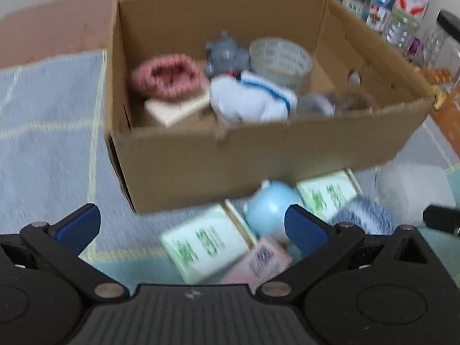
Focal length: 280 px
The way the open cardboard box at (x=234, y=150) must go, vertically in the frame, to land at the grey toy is up.
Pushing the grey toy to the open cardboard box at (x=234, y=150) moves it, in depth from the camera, closer
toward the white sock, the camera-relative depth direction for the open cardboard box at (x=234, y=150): farther
